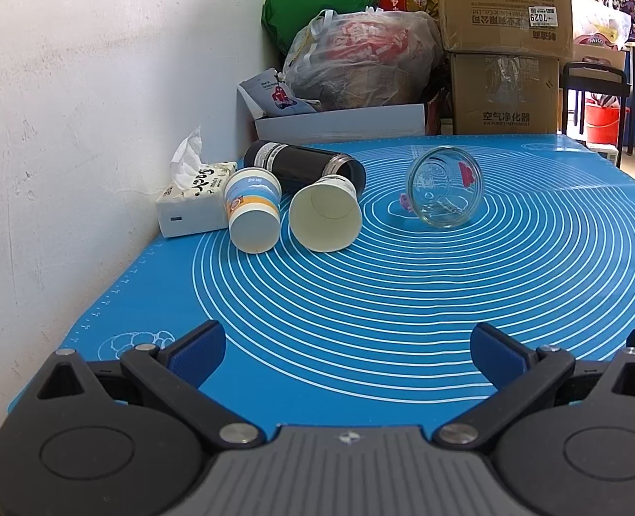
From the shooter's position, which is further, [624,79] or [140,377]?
[624,79]

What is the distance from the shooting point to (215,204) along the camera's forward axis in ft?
1.399

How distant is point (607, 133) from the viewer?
1.693 metres

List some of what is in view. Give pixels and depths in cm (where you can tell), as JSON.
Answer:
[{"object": "black tumbler", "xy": [302, 164], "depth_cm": 45.4}, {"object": "blue-and-orange paper cup", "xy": [252, 214], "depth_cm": 35.6}, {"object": "tissue box", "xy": [192, 204], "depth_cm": 42.5}, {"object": "white paper cup", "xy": [325, 219], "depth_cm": 34.9}, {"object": "blue mat", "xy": [400, 299], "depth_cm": 28.3}, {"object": "clear glass cup", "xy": [445, 194]}]

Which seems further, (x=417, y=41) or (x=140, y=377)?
(x=417, y=41)

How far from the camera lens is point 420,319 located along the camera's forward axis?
0.259m

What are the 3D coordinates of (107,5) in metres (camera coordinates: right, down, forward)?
(-0.274, -0.306, 0.332)

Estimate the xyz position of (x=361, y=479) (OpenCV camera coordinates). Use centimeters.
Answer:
(0.6, 3.5, 5.1)

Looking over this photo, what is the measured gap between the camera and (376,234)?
1.240 feet

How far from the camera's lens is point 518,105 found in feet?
2.170

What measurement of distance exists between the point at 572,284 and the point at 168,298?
1.168 ft

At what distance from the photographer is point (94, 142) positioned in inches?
14.21

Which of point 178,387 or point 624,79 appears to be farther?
point 624,79

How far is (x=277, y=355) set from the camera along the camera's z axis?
0.829 feet

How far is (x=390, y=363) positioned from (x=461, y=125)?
66.5 centimetres

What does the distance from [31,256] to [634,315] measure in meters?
0.519

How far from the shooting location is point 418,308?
0.887 ft

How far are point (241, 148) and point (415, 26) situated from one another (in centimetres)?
47.8
